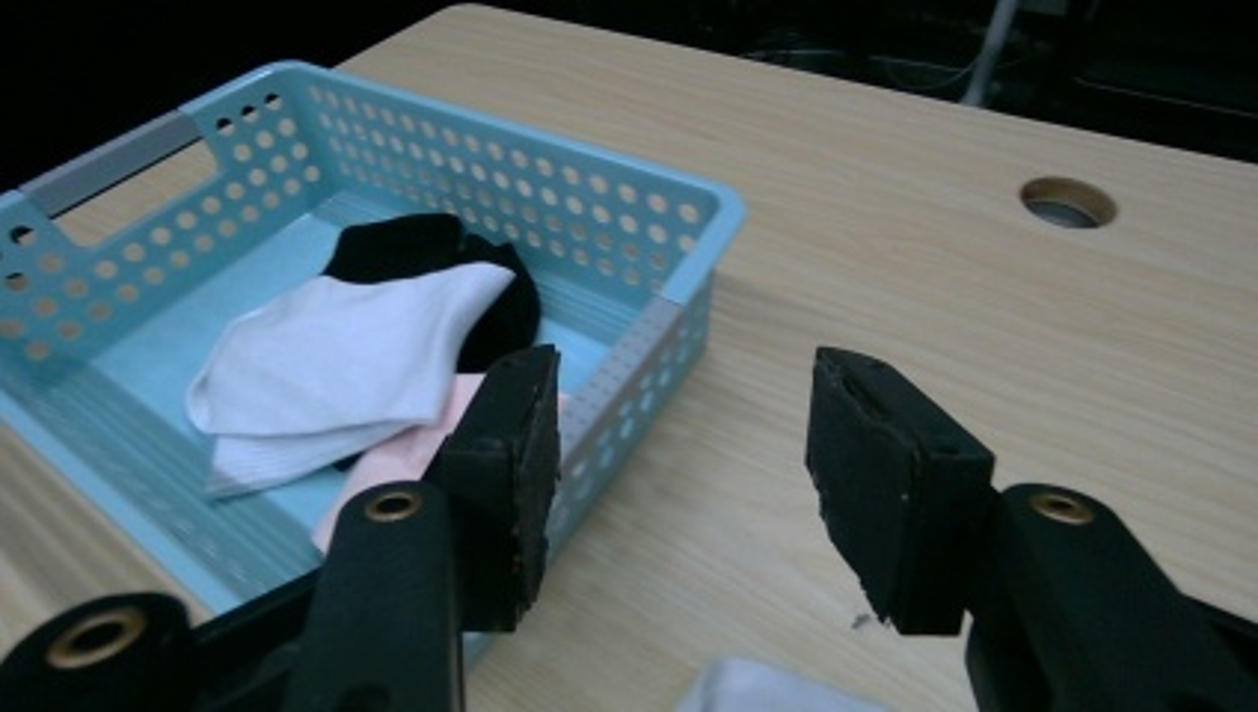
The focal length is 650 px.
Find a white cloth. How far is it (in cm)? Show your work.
Position in the image: (324, 375)
Edge pixels: (195, 422), (495, 301)
Size in the image = √((495 - 195)² + (422 - 301)²) = 323 px
True size ≈ 14.4 cm
Distance = focal length · true size / size in the image = 650 · 14.4 / 323 = 29.0 cm
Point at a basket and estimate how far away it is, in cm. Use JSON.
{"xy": [339, 152], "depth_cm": 38.3}
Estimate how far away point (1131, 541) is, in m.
0.06
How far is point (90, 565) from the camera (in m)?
0.25
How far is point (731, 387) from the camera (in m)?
0.29
